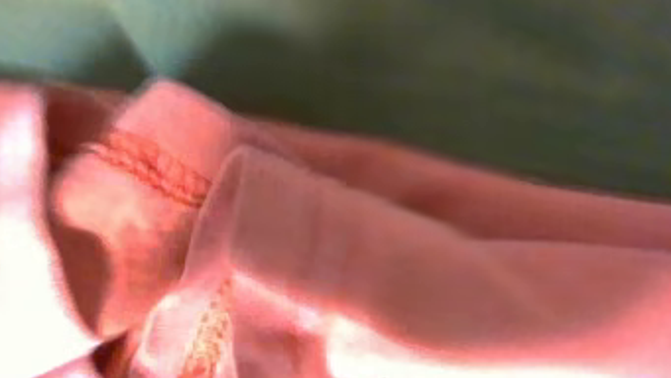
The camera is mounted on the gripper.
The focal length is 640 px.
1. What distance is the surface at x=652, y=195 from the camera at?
14.5 centimeters
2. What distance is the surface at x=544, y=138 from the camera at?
14.1 centimeters
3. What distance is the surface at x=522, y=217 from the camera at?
13.8 centimeters
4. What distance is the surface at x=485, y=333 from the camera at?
12.0 centimeters
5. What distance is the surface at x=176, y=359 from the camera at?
11.5 centimeters
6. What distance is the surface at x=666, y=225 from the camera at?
13.9 centimeters
